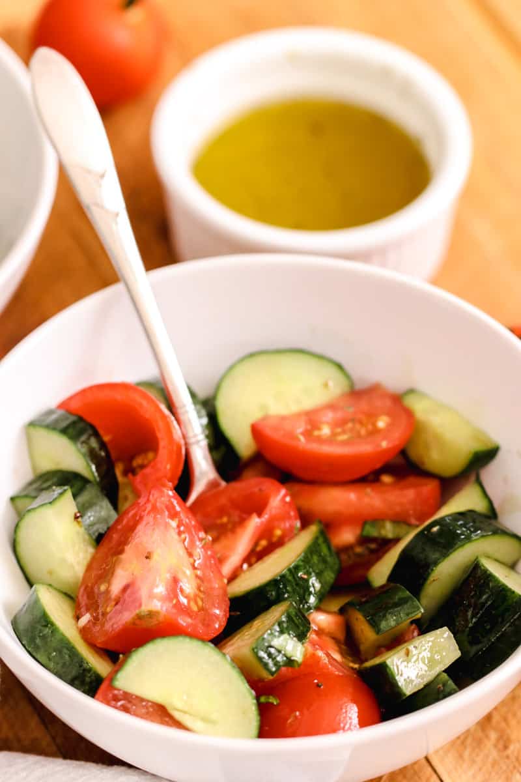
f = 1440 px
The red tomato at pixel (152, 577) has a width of 3.9 centimeters.
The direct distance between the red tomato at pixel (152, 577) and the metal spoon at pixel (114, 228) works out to 9.8 centimeters.
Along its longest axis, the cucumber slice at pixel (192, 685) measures 3.3 centimeters.
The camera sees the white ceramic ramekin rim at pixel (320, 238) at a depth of 43.0 centimeters.
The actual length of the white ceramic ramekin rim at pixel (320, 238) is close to 10.2 centimeters.
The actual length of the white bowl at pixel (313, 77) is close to 10.4 centimeters.
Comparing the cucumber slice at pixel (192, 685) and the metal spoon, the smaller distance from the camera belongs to the cucumber slice.
